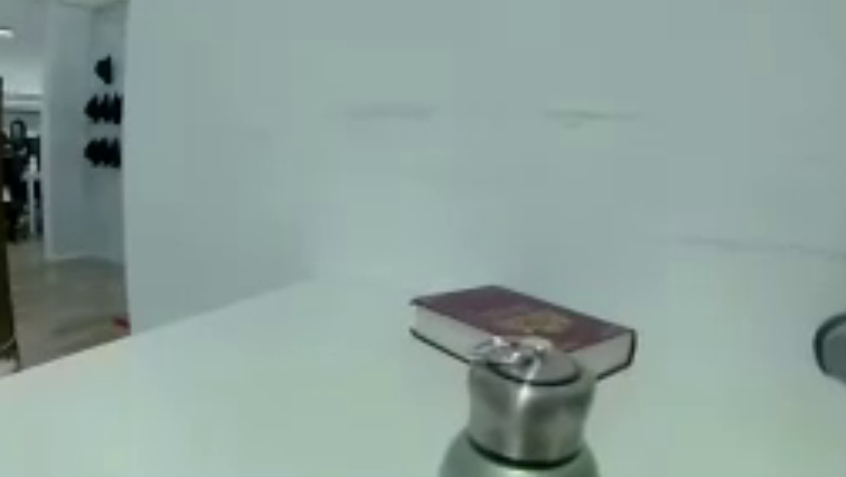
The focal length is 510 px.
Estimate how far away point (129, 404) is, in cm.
39.5
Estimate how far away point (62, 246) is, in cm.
428.0
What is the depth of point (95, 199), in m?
4.28
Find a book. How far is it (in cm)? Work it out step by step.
Location: (458, 324)
Edge pixels: (416, 315), (635, 343)
Size in the image = √((635 - 416)² + (343 - 315)²) = 221 px
True size ≈ 25.5 cm
Depth = focal length × true size / size in the image = 510 × 25.5 / 221 = 58.8 cm
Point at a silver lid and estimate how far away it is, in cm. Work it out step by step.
Location: (532, 398)
Edge pixels: (472, 399), (590, 405)
Size in the image = √((590 - 472)² + (405 - 399)²) = 118 px
True size ≈ 4.7 cm
Depth = focal length × true size / size in the image = 510 × 4.7 / 118 = 20.3 cm
